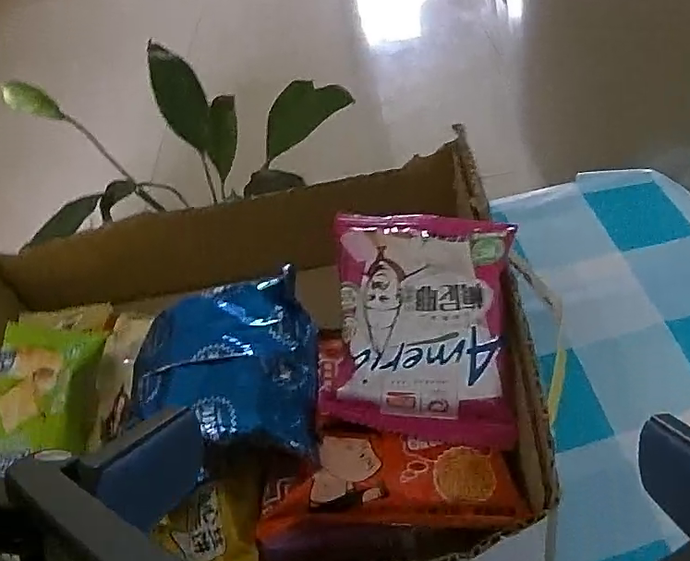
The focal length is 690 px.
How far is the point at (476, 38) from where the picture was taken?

about 1.200m

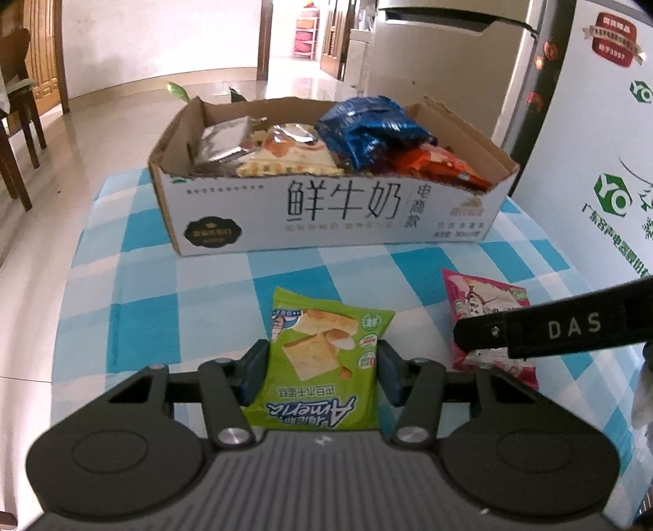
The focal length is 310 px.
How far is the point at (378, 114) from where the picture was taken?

about 0.221m

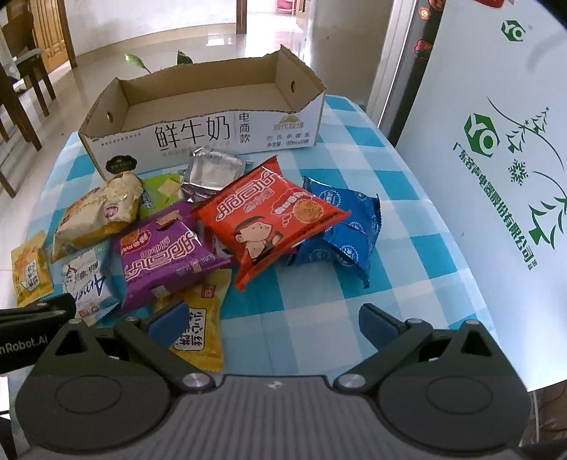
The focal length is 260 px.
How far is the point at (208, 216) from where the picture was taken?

about 0.215m

